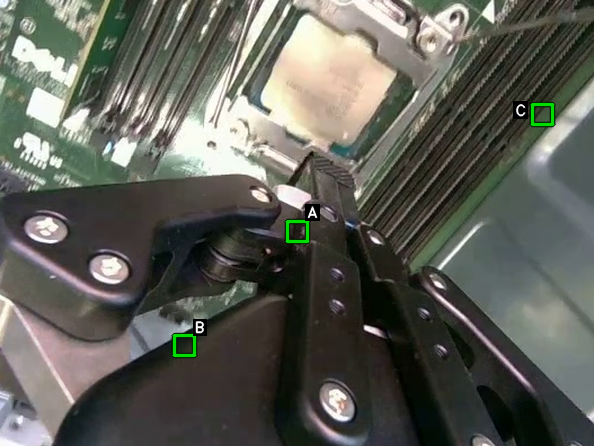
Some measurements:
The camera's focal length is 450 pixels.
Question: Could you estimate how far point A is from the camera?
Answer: 12.2 cm

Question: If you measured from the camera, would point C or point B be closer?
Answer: point B

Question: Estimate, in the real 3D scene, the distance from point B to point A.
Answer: 5.7 cm

